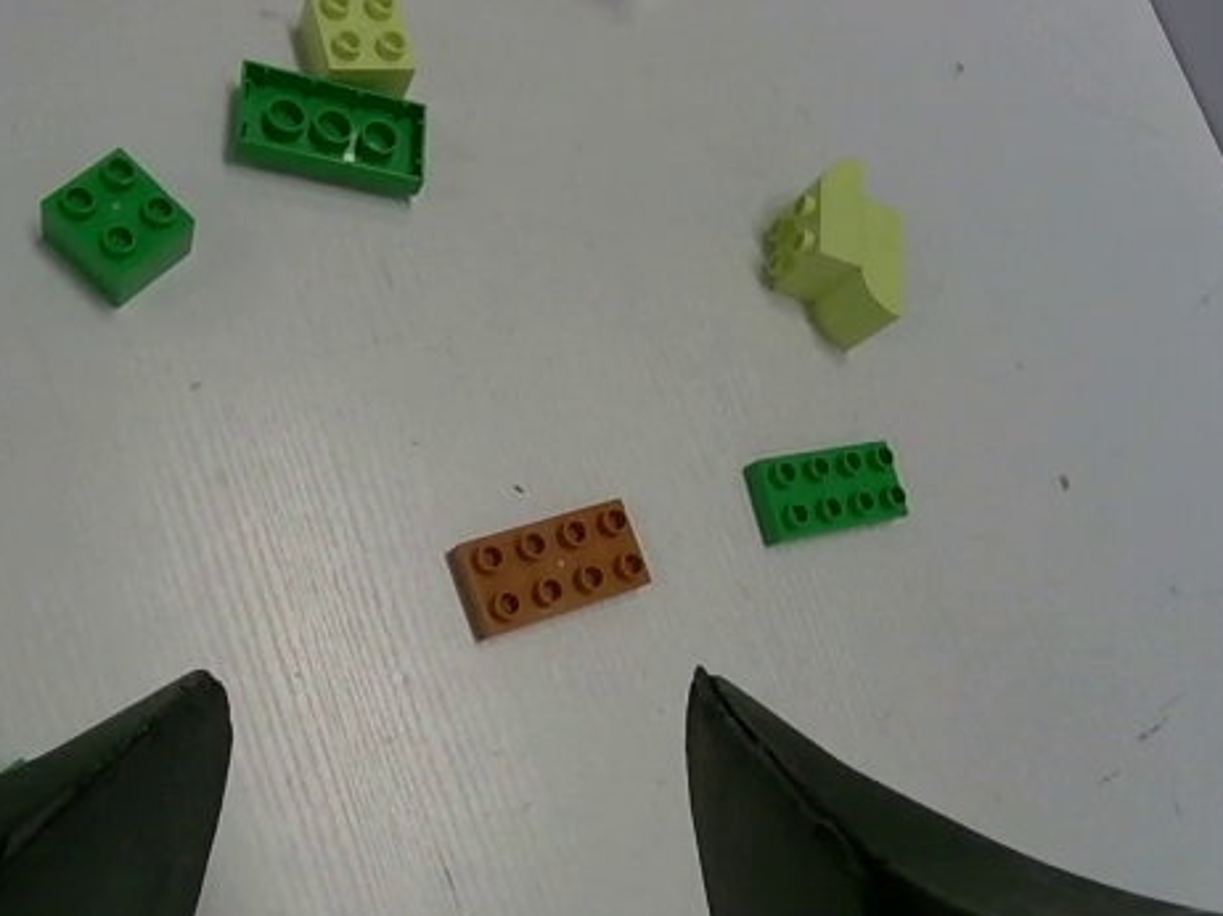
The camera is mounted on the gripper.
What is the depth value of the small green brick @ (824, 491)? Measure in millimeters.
392 millimeters.

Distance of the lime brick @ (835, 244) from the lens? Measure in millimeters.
392 millimeters.

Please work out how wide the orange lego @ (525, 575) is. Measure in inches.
1.2 inches.

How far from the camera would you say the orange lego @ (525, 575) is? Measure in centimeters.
34.1 centimeters.

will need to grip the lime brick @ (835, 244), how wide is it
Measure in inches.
2.3 inches.

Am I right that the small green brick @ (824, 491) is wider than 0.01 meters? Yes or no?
Yes.

